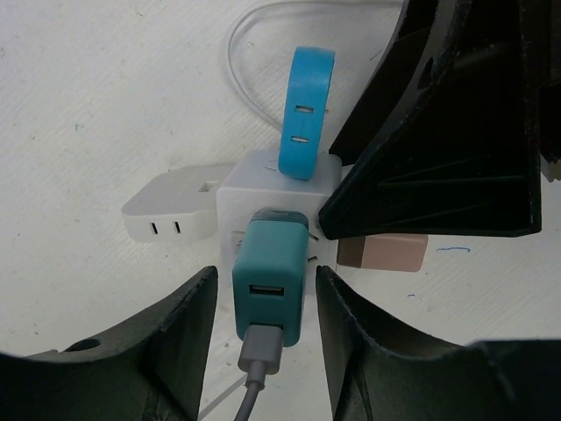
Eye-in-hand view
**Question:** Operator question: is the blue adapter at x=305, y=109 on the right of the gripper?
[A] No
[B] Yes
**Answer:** [B]

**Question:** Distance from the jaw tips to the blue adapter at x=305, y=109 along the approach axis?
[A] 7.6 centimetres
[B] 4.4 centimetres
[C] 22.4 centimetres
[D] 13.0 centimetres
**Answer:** [B]

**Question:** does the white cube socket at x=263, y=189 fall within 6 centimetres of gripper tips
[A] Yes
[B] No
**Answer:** [A]

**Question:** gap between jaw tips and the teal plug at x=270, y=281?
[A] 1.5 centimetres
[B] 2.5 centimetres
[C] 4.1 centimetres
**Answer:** [B]

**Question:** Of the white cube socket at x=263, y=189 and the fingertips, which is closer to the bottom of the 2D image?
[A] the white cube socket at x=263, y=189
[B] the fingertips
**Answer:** [B]

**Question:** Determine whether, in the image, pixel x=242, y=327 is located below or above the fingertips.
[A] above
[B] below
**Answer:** [B]

